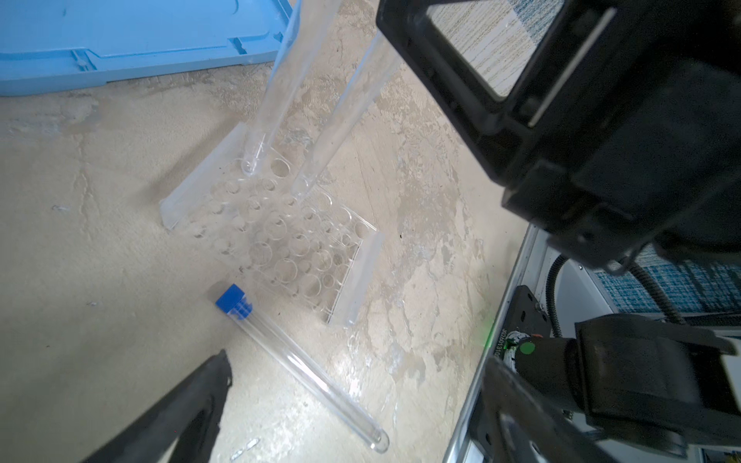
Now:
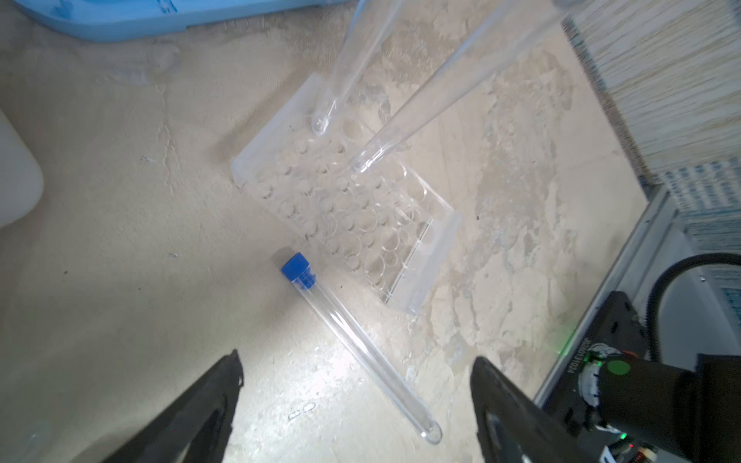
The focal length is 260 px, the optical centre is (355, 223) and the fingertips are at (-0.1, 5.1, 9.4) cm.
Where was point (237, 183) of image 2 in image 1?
[167, 225]
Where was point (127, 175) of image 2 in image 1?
[35, 226]
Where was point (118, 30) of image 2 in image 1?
[28, 85]
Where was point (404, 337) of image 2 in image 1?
[344, 353]
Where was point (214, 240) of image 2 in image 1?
[140, 283]
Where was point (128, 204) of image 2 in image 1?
[35, 256]
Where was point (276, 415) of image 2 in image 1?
[216, 459]
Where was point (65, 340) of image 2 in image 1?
out of view
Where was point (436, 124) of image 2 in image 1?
[357, 159]
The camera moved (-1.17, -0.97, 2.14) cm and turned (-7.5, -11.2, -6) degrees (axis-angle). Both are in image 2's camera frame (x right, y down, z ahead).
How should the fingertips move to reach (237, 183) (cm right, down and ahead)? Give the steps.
Same point in image 1: (167, 225)
Lens distortion: small
Without the rotation = (167, 225) rotated by (7.5, 11.2, 6) degrees = (236, 177)
Parallax in y = 177 − 183 = -6 px, too small to triangulate
Estimated depth ≈ 16.5 cm
Right of the camera = (x − centre x) × depth / focal length = (237 − 355) × 16.5 / 260 = -7.5 cm
Down from the camera = (y − centre y) × depth / focal length = (183 − 223) × 16.5 / 260 = -2.5 cm
From the fingertips = (right, down, depth) − fingertips = (-7.5, -2.5, 16.5) − (-0.1, 5.1, 9.4) = (-7.4, -7.6, 7.1) cm
Between the fingers? no
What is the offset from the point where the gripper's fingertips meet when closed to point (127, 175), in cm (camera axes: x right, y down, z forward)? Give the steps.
Same point in image 1: (35, 226)
Lens distortion: small, but non-square pixels can throw off triangulation
Estimated depth ≈ 14.5 cm
Right of the camera ≈ -12.7 cm
Down from the camera ≈ -2.5 cm
From the fingertips = (right, down, depth) − fingertips = (-12.7, -2.5, 14.5) − (-0.1, 5.1, 9.4) = (-12.6, -7.6, 5.1) cm
Between the fingers? no
